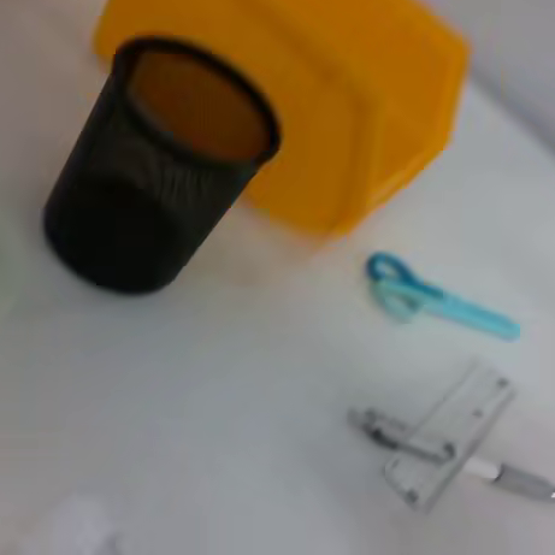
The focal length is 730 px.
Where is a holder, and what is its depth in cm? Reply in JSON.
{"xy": [157, 169], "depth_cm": 31.4}
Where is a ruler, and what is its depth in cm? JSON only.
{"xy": [453, 427], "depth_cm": 41.4}
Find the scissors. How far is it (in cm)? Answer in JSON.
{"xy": [440, 303], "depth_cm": 47.7}
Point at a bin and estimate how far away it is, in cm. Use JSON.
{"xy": [337, 86], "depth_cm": 38.4}
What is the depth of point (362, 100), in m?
0.377
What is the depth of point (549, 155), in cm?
72.5
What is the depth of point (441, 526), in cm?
37.5
